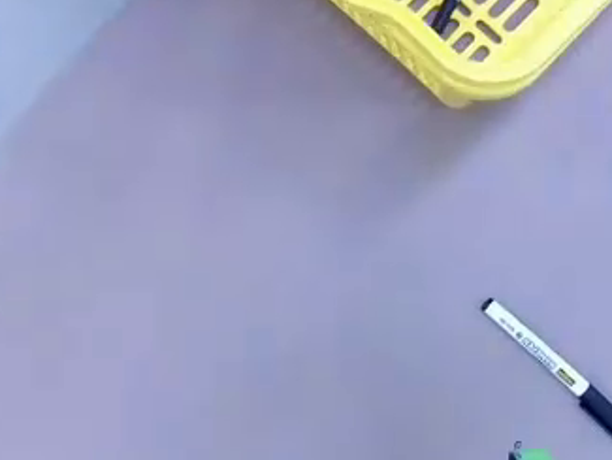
Prompt: How far is the basket at <479, 82> from me, looking through this camera, in inches? Return JSON.
Response: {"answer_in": 10.1}

Prompt: What's nearer the camera in this picture, the surface at <413, 23> or the surface at <287, 44>? Return JSON.
Response: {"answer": "surface at <413, 23>"}

Prompt: How much is the distance from the basket at <479, 82> to the surface at <345, 432>, in inches? Return JSON.
Response: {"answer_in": 10.6}

Prompt: Guess how far the surface at <354, 25> is from the lens. [inches] Return JSON.
Response: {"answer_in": 18.2}

Prompt: From this vantage point, how far off is the surface at <345, 432>, in inches? Return JSON.
Response: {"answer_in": 17.3}

Prompt: Could you check if the surface at <449, 2> is closer to the camera than 12 inches? Return JSON.
Response: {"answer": false}

Prompt: What's the depth to the surface at <78, 10>, in inches? Return JSON.
Response: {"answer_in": 57.6}

Prompt: Find the distance between the surface at <386, 347> and the camera. [inches] Return JSON.
Response: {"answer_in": 17.4}

